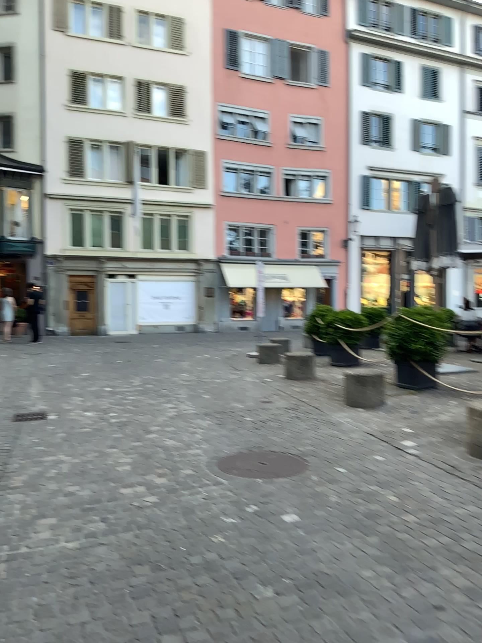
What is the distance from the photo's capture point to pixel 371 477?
4.07 m

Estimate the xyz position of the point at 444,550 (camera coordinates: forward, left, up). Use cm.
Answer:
(281, -107, -123)

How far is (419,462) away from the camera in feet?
14.7

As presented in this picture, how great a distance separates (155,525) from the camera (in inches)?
126

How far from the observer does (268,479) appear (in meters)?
3.91

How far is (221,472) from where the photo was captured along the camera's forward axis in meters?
4.09

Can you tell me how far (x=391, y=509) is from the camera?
11.2 ft

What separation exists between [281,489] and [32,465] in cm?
217

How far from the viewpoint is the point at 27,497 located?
12.5 ft

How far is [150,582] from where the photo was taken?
8.36ft

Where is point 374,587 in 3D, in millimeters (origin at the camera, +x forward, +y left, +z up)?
(2443, -610, -1243)

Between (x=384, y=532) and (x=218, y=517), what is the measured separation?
973mm

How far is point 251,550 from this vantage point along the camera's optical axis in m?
2.82

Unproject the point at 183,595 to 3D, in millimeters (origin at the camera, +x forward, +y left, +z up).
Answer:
(2428, 257, -1269)
